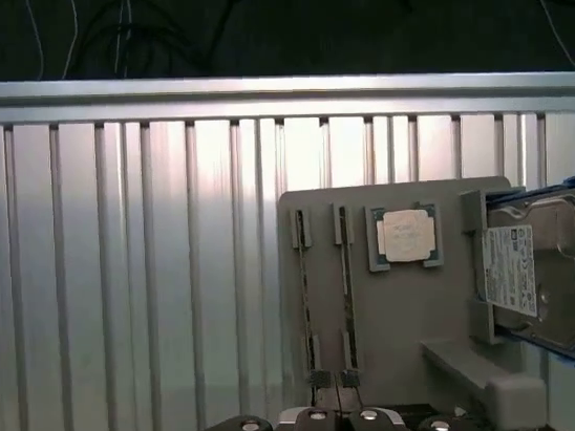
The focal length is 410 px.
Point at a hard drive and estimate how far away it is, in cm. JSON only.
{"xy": [555, 275], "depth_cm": 24.9}
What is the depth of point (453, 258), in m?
0.365
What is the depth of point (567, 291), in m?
0.240
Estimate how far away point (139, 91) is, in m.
0.362
